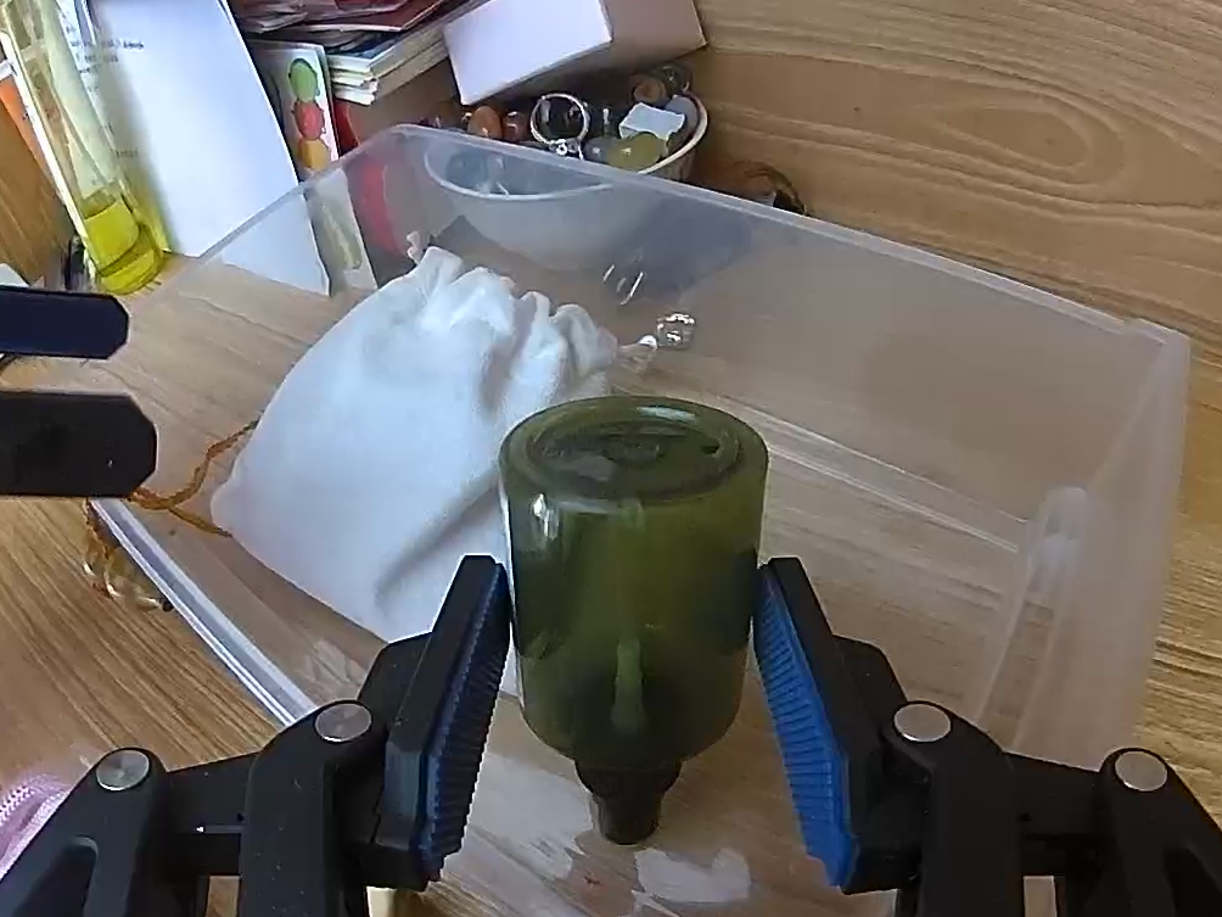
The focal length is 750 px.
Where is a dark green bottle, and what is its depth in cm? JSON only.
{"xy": [632, 562], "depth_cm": 10.2}
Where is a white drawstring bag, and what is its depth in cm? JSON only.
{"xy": [394, 464], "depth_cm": 17.7}
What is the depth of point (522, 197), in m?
0.240
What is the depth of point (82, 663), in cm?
18.9
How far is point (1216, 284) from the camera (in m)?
0.235
